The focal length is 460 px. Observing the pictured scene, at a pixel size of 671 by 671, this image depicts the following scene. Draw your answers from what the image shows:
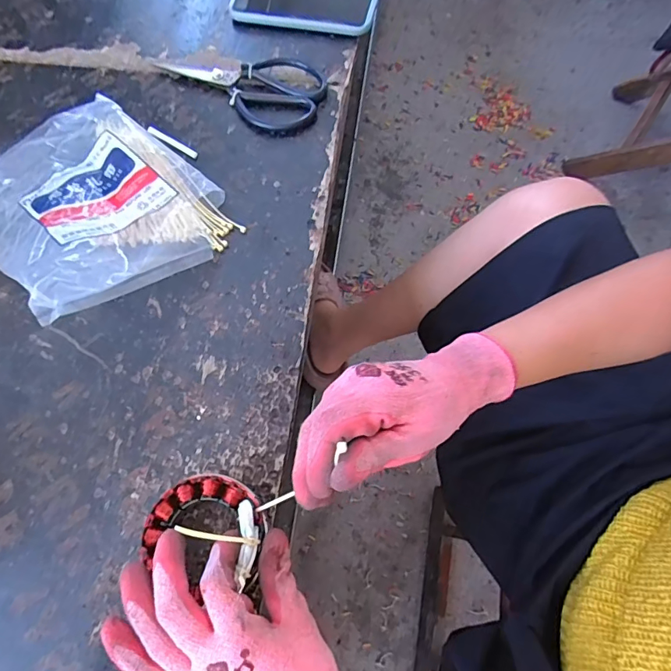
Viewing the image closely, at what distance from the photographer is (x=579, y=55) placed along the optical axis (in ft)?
4.207

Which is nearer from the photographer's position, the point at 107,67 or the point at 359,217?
the point at 107,67

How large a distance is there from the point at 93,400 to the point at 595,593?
422mm

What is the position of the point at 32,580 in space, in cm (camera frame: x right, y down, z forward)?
(-22.3, 17.9, 31.8)

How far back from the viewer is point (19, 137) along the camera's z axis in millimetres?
491

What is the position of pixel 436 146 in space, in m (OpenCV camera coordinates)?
(0.246, -0.467, 1.179)

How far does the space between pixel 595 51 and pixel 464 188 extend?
0.573m

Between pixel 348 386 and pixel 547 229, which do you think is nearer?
pixel 348 386

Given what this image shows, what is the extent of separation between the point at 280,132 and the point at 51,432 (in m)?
0.362

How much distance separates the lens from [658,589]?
0.985 feet

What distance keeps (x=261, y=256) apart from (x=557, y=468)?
0.348 meters

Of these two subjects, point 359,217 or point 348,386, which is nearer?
point 348,386

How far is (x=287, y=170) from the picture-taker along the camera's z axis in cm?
46.7

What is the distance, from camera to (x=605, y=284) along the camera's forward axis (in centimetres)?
35.6

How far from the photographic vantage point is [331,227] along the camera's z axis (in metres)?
0.905

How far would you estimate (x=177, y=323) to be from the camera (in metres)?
0.403

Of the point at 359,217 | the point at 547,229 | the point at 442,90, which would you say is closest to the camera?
the point at 547,229

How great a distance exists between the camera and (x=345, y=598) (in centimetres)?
80.7

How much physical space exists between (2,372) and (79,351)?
6.6 centimetres

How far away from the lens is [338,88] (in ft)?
1.676

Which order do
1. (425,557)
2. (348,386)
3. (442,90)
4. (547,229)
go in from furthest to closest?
(442,90)
(425,557)
(547,229)
(348,386)

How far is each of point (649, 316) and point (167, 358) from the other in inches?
14.59

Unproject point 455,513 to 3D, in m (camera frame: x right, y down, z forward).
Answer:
(0.130, 0.196, 0.504)
